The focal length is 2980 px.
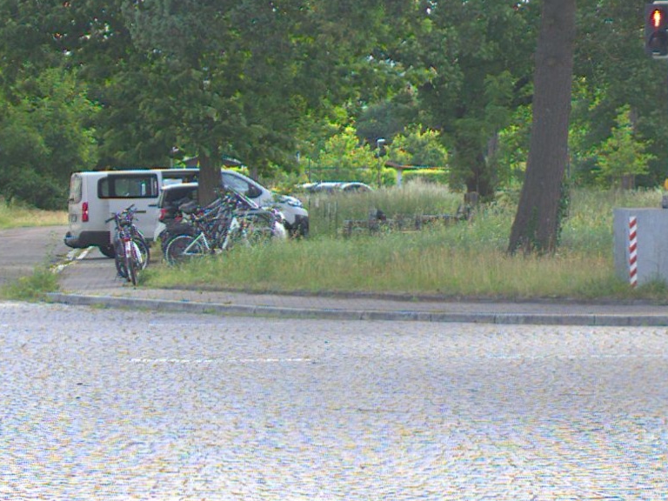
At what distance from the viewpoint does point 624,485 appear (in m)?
14.9

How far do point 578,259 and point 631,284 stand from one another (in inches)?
278

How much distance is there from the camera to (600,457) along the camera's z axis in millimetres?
16213

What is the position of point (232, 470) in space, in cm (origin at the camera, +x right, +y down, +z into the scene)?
(-52, 113, 1537)

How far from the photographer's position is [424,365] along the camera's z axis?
23.9m

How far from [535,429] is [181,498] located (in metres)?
4.35

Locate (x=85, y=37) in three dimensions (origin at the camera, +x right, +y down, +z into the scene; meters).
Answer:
(-4.60, -3.92, 55.16)

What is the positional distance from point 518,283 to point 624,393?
14.9 meters

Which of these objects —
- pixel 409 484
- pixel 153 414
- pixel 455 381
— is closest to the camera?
pixel 409 484

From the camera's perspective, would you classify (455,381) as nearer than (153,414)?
No

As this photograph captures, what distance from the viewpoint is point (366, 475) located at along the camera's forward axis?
600 inches

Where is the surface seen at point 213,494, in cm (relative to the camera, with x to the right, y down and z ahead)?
(-57, 116, 1423)

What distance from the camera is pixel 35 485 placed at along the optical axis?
1452 centimetres

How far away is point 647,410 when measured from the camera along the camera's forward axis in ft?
63.7

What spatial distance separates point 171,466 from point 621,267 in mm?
21918

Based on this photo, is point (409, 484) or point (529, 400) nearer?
point (409, 484)

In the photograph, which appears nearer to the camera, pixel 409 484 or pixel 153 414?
pixel 409 484

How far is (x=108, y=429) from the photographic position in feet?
58.2

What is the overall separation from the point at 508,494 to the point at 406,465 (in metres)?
1.33

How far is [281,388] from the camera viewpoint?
2164 cm

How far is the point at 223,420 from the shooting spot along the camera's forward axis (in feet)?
61.1

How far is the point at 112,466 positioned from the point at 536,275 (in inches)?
858

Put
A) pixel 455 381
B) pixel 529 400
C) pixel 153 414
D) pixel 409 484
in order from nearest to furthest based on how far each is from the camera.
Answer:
pixel 409 484 → pixel 153 414 → pixel 529 400 → pixel 455 381
